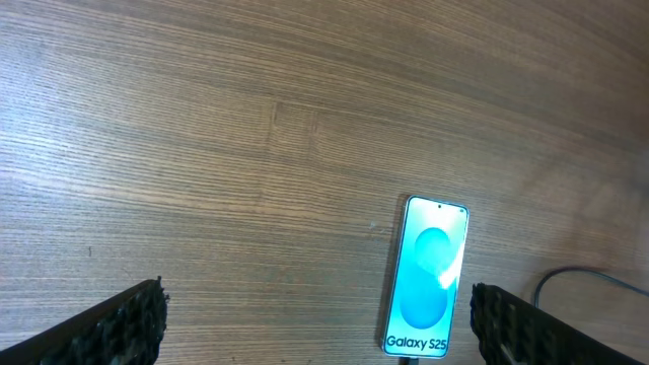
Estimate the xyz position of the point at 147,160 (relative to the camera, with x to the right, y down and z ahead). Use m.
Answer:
(-0.132, -0.017, 0.244)

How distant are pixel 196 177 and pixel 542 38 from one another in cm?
40.7

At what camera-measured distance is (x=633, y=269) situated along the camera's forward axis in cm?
41.1

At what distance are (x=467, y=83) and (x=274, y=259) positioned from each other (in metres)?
0.262

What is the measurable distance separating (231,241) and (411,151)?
183mm

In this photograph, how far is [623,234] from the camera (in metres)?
0.408

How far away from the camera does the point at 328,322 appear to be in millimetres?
283

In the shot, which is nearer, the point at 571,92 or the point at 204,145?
the point at 204,145

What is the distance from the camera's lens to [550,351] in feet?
0.218

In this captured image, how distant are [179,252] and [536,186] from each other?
0.370 meters

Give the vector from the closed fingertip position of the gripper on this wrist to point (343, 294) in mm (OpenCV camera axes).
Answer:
(17, 64, 193)

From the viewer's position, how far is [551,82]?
0.379 m

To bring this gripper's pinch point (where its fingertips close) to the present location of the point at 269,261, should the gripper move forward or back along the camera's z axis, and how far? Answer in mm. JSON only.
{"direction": "forward", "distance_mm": 174}

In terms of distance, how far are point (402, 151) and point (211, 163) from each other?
172mm

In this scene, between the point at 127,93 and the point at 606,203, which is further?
the point at 606,203

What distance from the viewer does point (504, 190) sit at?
1.149 feet

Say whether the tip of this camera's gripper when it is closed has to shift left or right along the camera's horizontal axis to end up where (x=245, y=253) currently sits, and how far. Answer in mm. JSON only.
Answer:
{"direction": "left", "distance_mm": 62}

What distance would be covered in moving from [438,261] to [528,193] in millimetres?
143

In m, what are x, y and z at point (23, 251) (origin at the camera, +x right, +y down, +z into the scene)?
(-0.202, 0.046, 0.218)

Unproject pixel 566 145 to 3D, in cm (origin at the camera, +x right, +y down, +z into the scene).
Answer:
(28.3, -4.5, 38.2)

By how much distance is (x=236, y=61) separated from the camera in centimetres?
26.8

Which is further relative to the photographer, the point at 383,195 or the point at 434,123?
the point at 434,123

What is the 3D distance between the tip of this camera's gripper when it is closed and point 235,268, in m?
0.183

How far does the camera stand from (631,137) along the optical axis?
1.378 ft

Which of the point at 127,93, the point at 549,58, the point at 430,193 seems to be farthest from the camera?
the point at 549,58

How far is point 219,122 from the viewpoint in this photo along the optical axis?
262mm

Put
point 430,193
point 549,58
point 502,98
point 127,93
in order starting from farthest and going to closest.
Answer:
point 549,58
point 502,98
point 430,193
point 127,93
